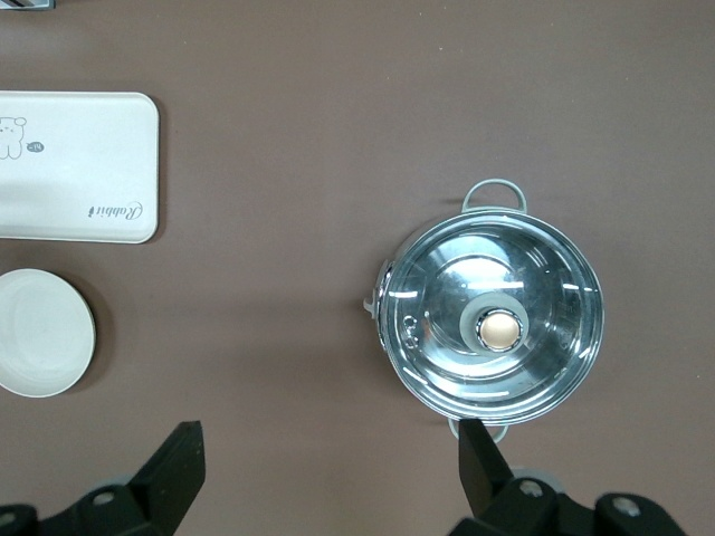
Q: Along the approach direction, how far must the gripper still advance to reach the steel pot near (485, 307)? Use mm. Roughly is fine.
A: 275 mm
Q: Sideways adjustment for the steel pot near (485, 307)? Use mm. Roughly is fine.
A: Right 141 mm
